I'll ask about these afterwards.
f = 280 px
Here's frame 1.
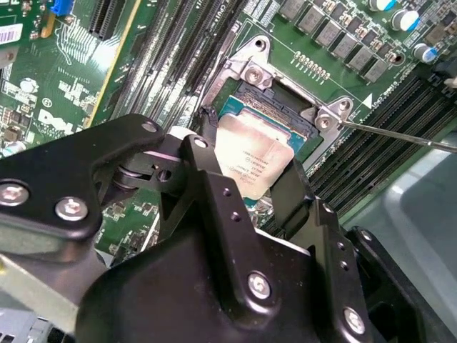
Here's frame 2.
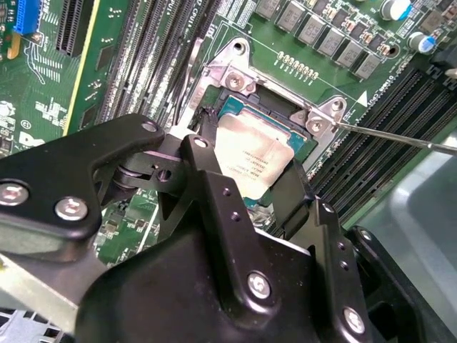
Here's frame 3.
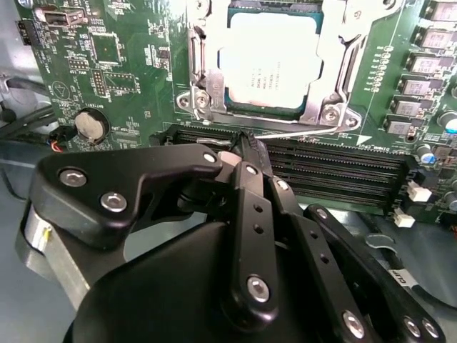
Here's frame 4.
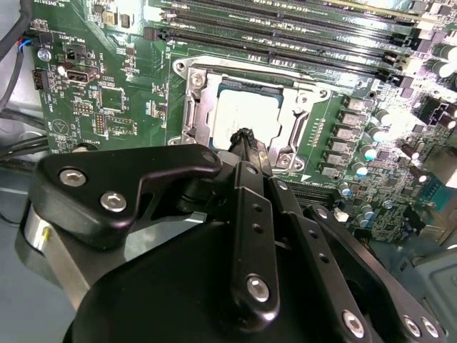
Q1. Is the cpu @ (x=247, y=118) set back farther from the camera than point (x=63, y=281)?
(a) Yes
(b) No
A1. (a) Yes

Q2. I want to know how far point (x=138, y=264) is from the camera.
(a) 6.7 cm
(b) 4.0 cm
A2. (a) 6.7 cm

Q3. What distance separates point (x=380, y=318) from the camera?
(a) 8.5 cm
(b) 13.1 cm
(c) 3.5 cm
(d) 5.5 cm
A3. (a) 8.5 cm

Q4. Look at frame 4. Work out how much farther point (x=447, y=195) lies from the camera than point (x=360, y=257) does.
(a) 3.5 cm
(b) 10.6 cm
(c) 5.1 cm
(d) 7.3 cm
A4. (b) 10.6 cm

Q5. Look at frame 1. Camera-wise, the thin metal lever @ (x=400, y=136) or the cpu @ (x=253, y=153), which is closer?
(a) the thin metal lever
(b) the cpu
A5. (a) the thin metal lever

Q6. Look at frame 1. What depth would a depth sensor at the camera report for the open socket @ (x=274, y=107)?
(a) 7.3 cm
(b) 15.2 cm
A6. (b) 15.2 cm

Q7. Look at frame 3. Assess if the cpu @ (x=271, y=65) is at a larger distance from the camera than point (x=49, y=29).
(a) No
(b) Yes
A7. (a) No

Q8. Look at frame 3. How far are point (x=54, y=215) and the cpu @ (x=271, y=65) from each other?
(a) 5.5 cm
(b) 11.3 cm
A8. (b) 11.3 cm

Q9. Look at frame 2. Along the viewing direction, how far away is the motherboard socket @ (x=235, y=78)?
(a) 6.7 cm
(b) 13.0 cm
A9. (b) 13.0 cm

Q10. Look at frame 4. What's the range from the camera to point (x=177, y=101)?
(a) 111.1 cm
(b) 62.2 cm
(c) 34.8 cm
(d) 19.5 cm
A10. (d) 19.5 cm

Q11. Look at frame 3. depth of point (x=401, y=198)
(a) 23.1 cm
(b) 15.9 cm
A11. (b) 15.9 cm

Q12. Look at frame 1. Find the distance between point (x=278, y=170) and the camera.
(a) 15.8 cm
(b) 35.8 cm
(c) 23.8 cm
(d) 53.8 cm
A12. (a) 15.8 cm

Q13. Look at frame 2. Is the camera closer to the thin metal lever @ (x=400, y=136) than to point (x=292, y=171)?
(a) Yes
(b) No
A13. (a) Yes

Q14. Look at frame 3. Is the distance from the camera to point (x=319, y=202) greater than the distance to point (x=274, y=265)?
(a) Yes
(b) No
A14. (a) Yes

